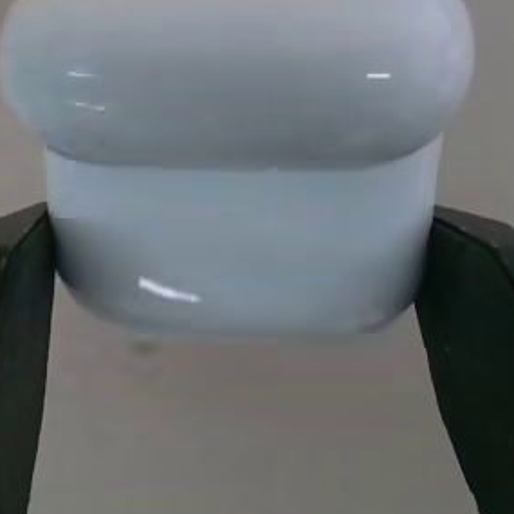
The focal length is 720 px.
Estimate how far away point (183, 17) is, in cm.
7.5
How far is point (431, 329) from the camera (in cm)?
8.9
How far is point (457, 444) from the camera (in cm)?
8.1
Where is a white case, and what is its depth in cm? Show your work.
Pixel: (235, 165)
Edges: (47, 150), (439, 150)
Span in pixels = 439 - 47 = 392 px
Physical span ~ 4.6 cm
Depth = focal length * physical span / span in pixels = 720 * 4.6 / 392 = 8.4 cm
